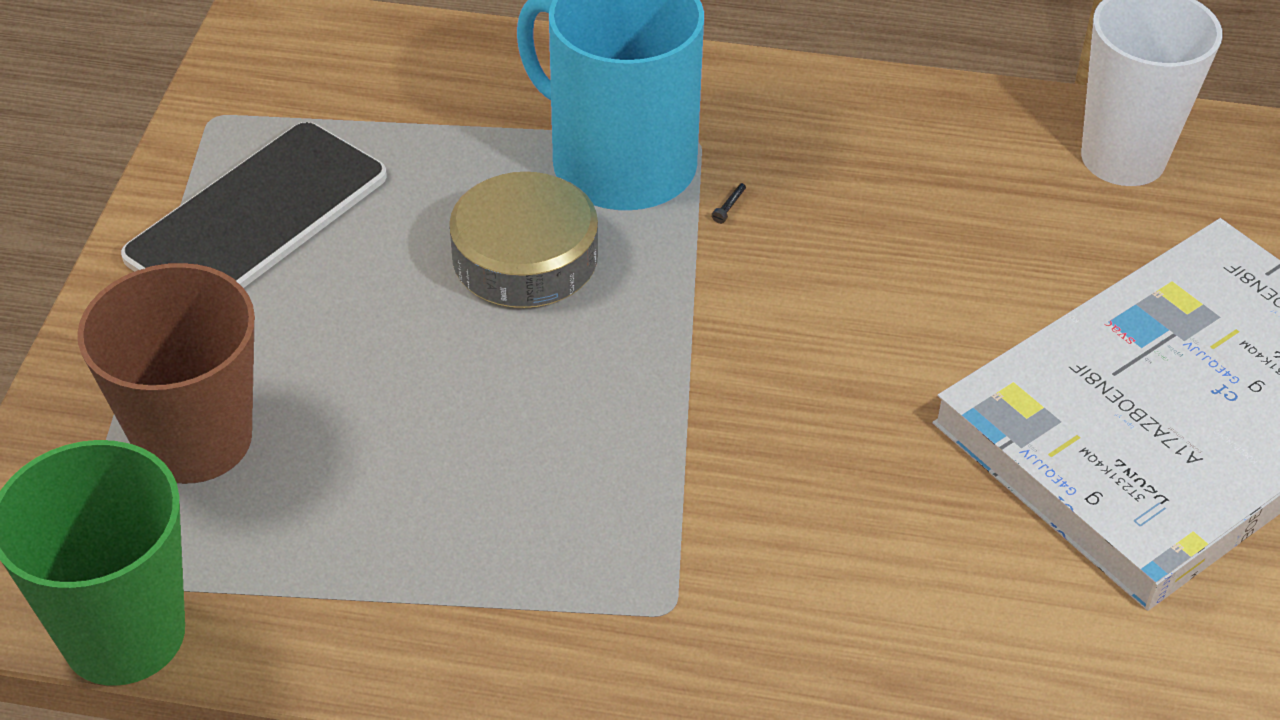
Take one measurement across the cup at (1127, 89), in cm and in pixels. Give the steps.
Actual span ~ 6.3 cm
Edges: (1087, 86), (1196, 96)
Span in the image = sqrt((1196 - 1087)**2 + (96 - 86)**2) = 109 px
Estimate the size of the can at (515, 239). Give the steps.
Actual span ~ 8.3 cm
Edges: (451, 245), (597, 233)
Span in the image = sqrt((597 - 451)**2 + (245 - 233)**2) = 146 px
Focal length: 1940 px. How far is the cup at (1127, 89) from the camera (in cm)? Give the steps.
Distance = focal length * actual span / span in the image = 1940 * 6.3 / 109 = 112.1 cm
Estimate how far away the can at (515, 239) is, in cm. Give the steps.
Distance = focal length * actual span / span in the image = 1940 * 8.3 / 146 = 110.3 cm
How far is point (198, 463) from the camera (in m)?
1.006
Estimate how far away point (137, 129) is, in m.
2.260
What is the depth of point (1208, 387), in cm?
104.5
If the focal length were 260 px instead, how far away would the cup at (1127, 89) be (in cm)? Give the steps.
Distance = focal length * actual span / span in the image = 260 * 6.3 / 109 = 15.0 cm
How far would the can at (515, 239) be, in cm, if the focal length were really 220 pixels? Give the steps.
Distance = focal length * actual span / span in the image = 220 * 8.3 / 146 = 12.5 cm
